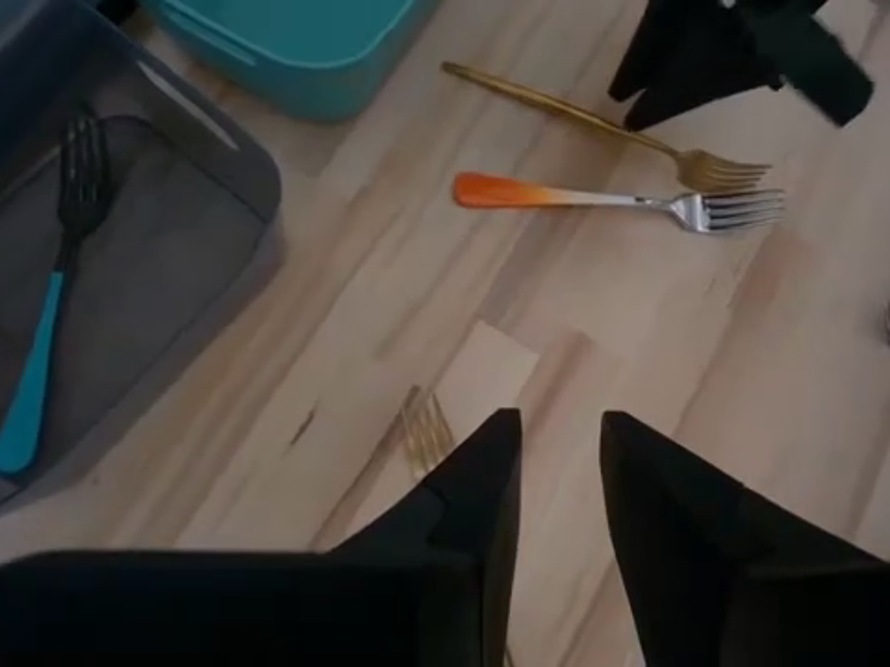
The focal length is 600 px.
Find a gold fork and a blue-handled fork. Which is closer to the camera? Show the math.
Gold fork: at (711, 175), depth ≈ 39.2 cm
Blue-handled fork: at (86, 167), depth ≈ 30.7 cm
Comparison: 30.7 < 39.2
Closer to the camera: blue-handled fork
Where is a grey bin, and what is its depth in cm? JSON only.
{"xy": [23, 62], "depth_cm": 26.3}
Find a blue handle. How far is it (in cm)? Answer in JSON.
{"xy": [15, 445], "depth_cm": 27.8}
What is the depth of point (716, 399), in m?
0.370
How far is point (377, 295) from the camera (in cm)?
33.3
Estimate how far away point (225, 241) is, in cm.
31.9
